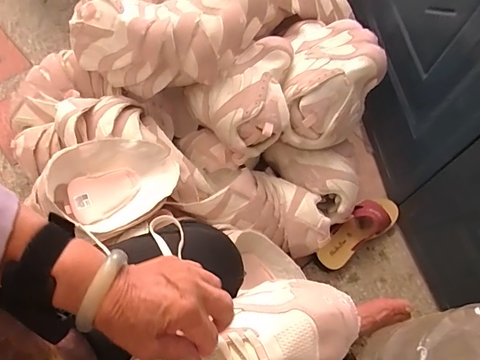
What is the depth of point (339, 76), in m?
0.713
